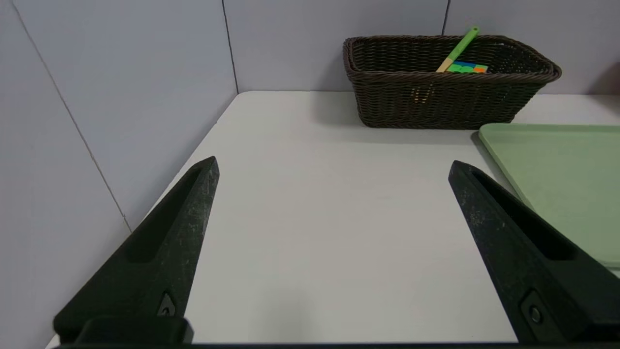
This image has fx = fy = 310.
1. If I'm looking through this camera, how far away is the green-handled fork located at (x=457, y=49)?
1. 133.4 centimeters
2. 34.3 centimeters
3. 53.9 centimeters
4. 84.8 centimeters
3
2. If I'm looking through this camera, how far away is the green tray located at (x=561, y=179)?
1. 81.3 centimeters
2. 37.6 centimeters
2
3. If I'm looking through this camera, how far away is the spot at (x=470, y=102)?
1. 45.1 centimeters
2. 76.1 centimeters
1
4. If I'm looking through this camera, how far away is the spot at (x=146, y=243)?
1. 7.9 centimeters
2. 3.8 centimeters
1
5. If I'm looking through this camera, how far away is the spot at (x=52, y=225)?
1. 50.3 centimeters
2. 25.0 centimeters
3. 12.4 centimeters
2
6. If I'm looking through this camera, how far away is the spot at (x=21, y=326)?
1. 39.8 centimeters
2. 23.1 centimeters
2
